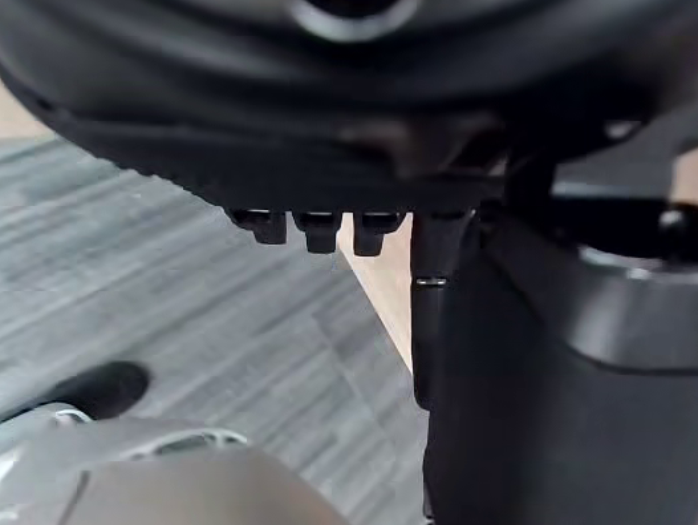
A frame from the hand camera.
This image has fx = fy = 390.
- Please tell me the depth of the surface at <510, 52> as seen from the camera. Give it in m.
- The depth is 0.043 metres.
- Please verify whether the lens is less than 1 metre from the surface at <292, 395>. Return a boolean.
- true
